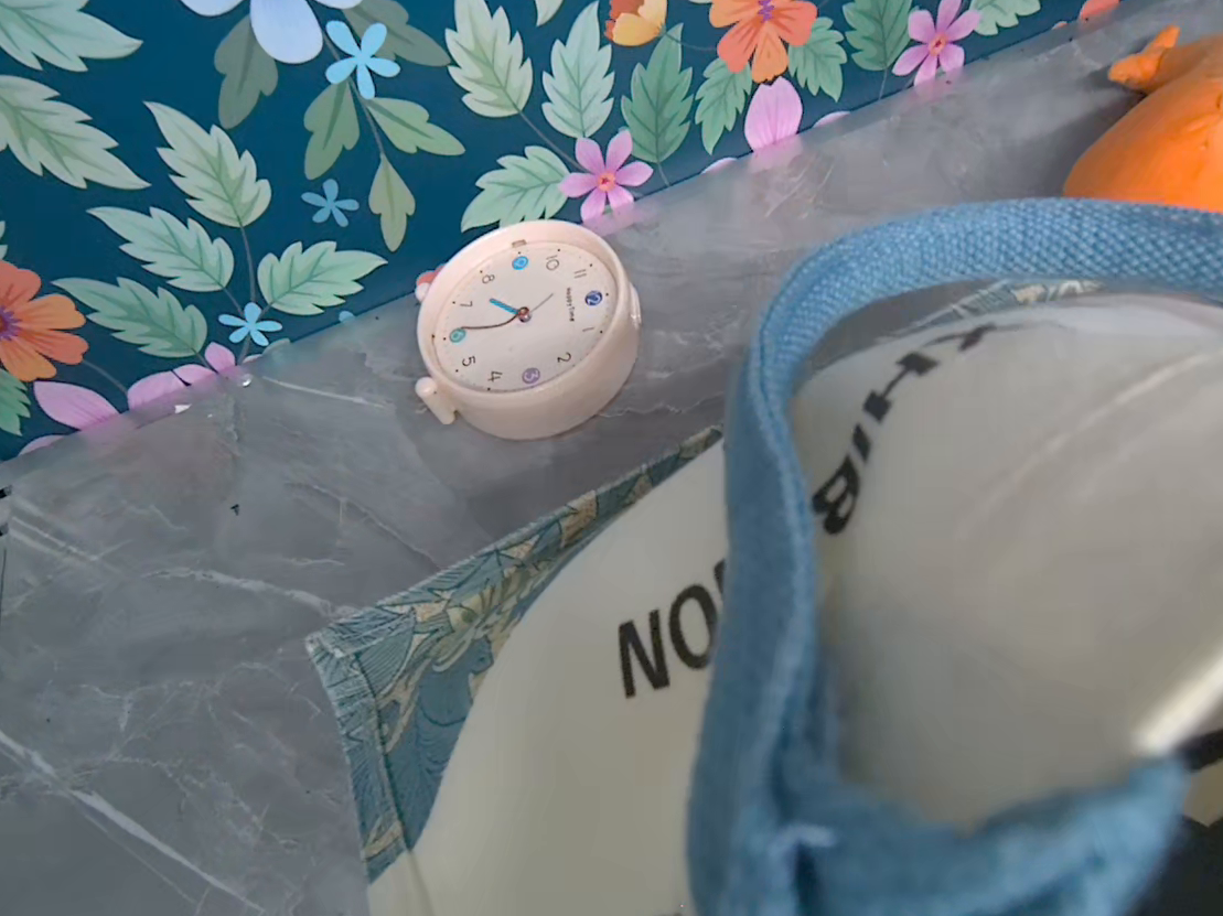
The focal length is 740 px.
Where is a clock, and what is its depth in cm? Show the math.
Pixel: (532, 302)
Edges: (417, 327), (637, 331)
Apparent span = sqrt((637 - 417)^2 + (331 - 327)^2) = 220 px
True span: about 13.1 cm
Distance = focal length * true span / apparent span = 740 * 13.1 / 220 = 44.1 cm
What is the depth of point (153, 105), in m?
0.385
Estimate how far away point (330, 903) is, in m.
0.341
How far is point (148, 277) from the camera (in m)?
0.449
